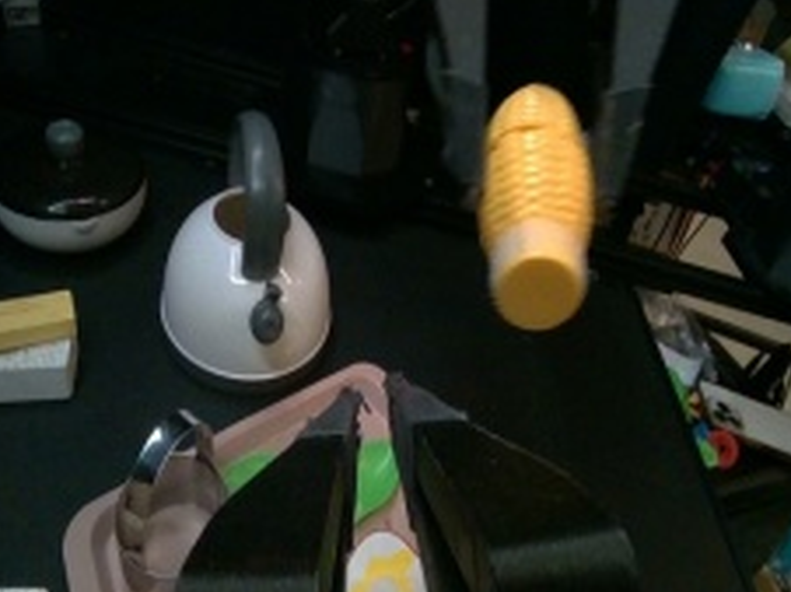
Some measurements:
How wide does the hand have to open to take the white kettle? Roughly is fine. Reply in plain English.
I'd say 99mm.
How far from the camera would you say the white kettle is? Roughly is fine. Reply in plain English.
Approximately 346mm.
